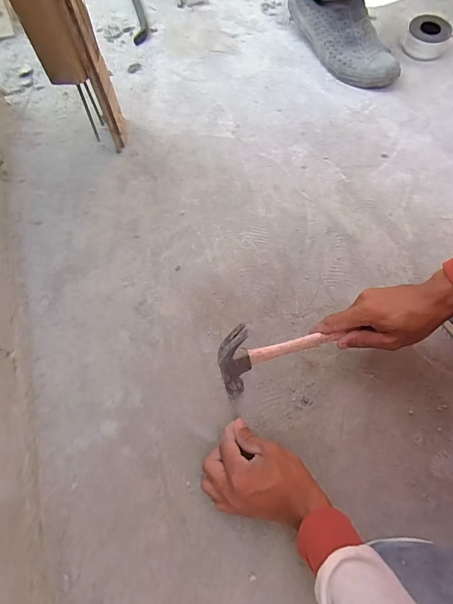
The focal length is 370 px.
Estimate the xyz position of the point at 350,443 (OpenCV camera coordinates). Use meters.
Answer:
(0.164, 0.185, 0.479)

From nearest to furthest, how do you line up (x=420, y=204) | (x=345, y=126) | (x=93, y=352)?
(x=93, y=352) → (x=420, y=204) → (x=345, y=126)

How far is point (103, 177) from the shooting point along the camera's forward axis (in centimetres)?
65.0

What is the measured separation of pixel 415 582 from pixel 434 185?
1.889 ft

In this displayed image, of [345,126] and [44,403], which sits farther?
[345,126]

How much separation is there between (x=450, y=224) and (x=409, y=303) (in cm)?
27.3

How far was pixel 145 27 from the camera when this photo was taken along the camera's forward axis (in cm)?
79.1

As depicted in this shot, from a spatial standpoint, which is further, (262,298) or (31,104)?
(31,104)

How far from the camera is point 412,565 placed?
0.392 metres

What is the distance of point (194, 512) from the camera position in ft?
1.494

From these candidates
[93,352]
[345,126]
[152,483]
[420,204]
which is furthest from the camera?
[345,126]

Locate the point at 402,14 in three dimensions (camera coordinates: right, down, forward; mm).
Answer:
(390, -638, 803)

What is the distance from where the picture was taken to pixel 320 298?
553 mm

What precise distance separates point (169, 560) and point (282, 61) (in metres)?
0.878

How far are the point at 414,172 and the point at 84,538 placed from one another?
2.420ft

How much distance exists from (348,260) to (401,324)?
7.33 inches

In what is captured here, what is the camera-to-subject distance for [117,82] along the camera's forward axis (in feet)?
2.434

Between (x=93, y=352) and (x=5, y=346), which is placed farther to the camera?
(x=93, y=352)

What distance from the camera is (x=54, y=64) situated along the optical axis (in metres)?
0.506

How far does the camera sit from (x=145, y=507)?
1.507 ft

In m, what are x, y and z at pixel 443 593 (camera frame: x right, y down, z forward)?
(0.224, 0.300, 0.374)

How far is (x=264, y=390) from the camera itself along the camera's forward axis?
0.502 meters

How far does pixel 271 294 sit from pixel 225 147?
0.300 m
